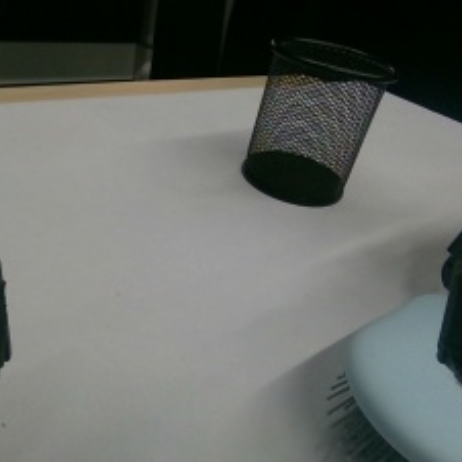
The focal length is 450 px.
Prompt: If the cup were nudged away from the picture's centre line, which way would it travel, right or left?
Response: right

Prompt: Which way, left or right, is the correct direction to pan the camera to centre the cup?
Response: right

